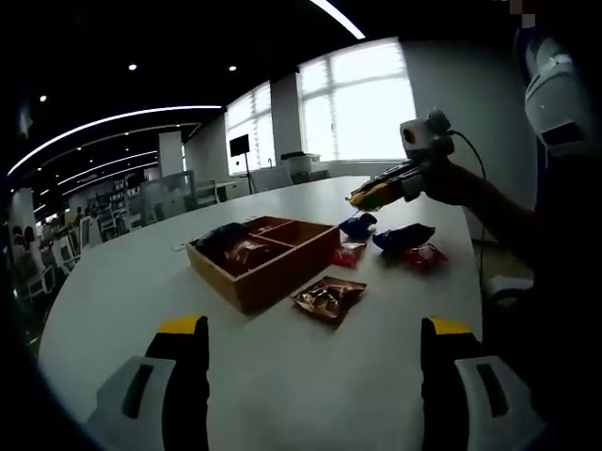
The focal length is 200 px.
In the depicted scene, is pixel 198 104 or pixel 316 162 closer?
pixel 316 162

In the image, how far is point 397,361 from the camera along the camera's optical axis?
0.415 feet

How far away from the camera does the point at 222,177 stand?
4.422m

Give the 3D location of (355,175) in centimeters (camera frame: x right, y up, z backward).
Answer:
(58.4, 71.8, -255.4)

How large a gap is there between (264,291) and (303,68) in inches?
136.06

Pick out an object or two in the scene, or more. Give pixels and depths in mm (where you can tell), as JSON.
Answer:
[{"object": "red packet", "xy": [423, 256], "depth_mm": 255}, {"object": "tray", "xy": [265, 259]}]

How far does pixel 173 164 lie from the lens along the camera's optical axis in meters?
4.177

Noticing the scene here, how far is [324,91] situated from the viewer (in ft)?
7.793

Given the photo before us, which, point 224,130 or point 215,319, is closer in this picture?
point 215,319

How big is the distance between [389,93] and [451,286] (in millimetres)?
2548

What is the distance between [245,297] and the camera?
201 mm

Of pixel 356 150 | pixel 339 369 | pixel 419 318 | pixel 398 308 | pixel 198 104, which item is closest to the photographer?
pixel 339 369

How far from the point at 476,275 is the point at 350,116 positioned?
2.646 m

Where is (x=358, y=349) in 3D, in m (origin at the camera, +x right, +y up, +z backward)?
(0.042, -0.107, -0.148)

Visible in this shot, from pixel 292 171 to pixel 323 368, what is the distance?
2.576 metres

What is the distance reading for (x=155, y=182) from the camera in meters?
1.005

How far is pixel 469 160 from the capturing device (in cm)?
156.2

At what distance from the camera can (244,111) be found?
3.471 metres
